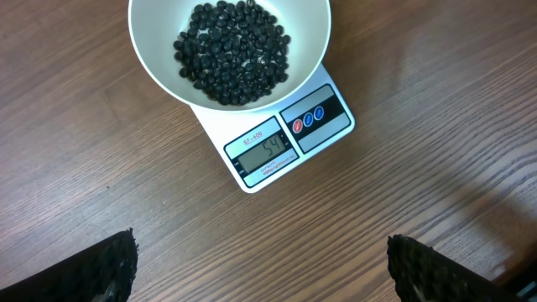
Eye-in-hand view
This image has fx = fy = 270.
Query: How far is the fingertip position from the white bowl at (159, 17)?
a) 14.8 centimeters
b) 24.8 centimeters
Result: b
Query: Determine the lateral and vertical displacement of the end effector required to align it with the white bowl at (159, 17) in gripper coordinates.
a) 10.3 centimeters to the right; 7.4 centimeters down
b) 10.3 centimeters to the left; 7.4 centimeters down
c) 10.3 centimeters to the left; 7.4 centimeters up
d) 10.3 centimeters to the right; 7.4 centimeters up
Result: c
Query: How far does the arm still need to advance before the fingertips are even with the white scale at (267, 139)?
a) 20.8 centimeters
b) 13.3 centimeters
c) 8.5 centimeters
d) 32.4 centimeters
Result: a
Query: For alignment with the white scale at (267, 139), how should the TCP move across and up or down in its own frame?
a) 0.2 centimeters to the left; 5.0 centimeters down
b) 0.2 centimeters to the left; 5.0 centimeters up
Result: a
